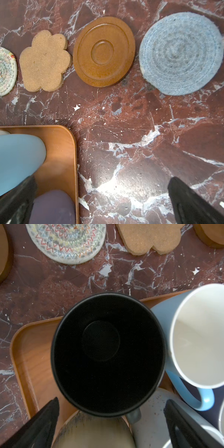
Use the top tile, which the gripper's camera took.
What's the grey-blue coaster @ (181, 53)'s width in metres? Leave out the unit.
0.108
